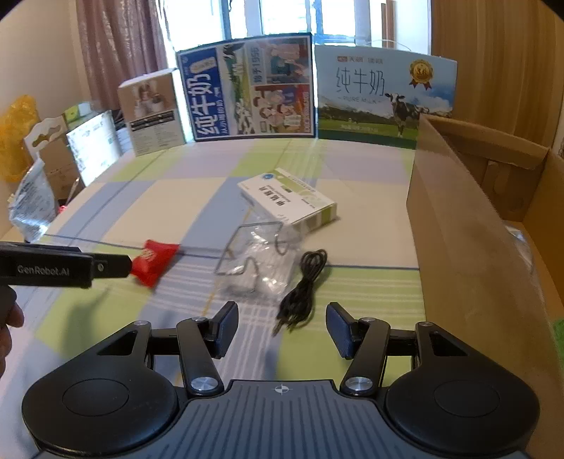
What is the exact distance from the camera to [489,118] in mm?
469

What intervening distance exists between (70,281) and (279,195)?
24.7 cm

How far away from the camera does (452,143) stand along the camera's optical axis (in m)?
0.244

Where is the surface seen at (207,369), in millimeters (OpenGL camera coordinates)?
(-19, -33, -62)

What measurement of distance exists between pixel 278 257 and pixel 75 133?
1.163 m

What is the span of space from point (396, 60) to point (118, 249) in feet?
1.783

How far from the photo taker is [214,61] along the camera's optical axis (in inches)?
16.65

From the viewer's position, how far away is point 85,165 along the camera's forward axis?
91.5 cm

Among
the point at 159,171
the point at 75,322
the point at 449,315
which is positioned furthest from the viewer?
the point at 159,171

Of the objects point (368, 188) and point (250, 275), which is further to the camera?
point (368, 188)

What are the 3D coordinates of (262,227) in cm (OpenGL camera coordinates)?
(-1.9, 1.6, -26.8)

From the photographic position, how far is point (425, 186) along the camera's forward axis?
0.758 feet

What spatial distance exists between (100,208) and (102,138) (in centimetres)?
96.7

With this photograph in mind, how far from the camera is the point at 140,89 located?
0.444 meters

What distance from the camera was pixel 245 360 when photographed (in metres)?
0.194

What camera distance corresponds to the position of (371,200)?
1.121 feet

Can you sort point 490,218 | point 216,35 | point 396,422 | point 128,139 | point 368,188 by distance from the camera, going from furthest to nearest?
1. point 216,35
2. point 128,139
3. point 368,188
4. point 490,218
5. point 396,422

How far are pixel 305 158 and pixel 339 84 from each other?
6.51 inches

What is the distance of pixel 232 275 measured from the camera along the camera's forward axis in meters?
0.246

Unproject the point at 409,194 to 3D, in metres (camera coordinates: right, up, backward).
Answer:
(0.166, 0.063, -0.307)

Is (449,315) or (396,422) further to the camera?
(449,315)

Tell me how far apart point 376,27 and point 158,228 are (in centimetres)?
115.0
